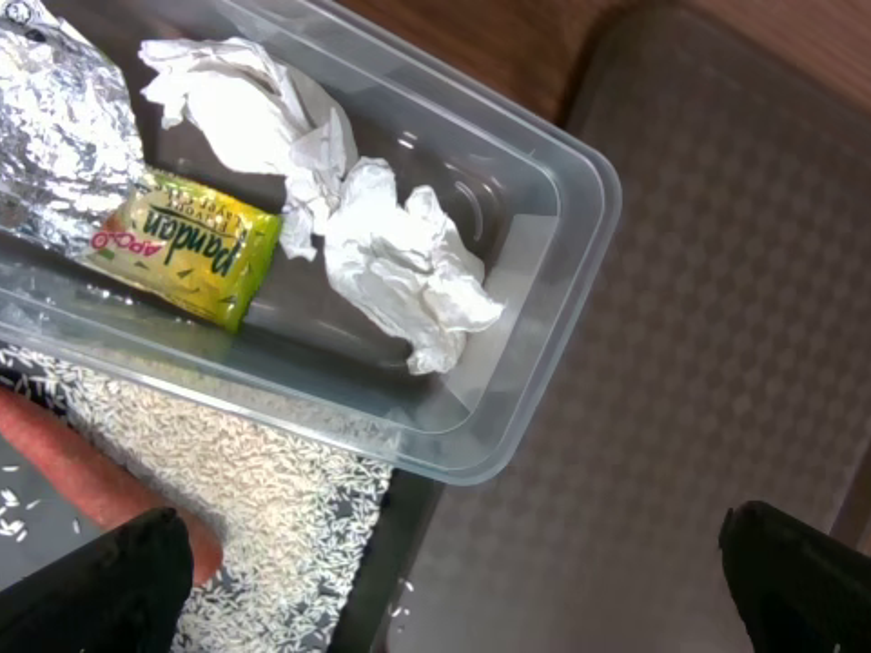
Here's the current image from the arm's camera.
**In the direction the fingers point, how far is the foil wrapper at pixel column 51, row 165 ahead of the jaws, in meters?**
~0.174 meters.

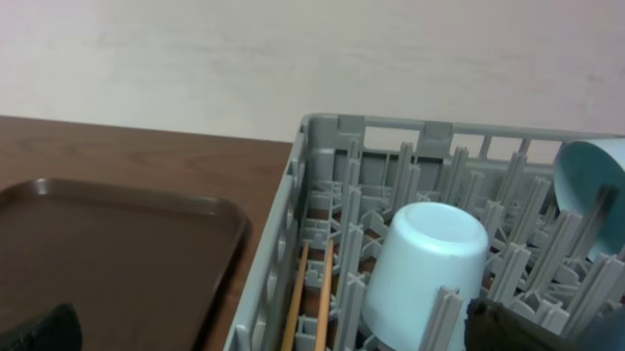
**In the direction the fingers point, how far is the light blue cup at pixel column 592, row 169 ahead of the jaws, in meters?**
~0.249 meters.

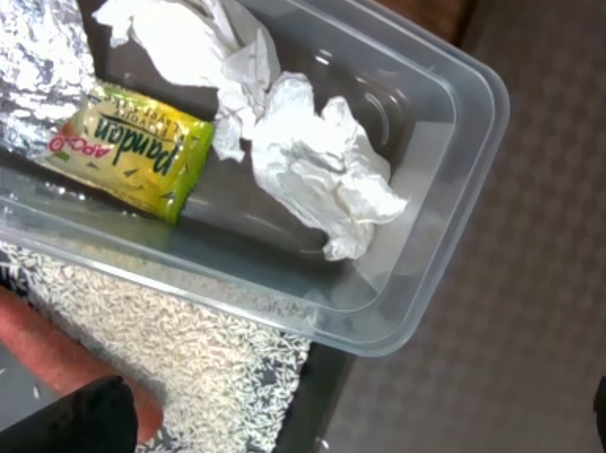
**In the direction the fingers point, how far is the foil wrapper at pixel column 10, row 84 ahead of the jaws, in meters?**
~0.172 meters.

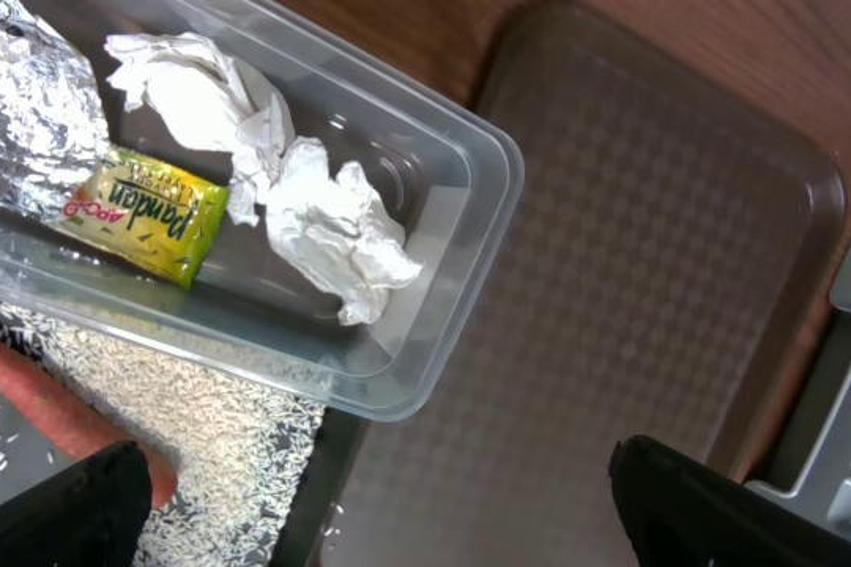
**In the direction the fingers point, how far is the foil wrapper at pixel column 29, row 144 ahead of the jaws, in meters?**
~0.173 meters.

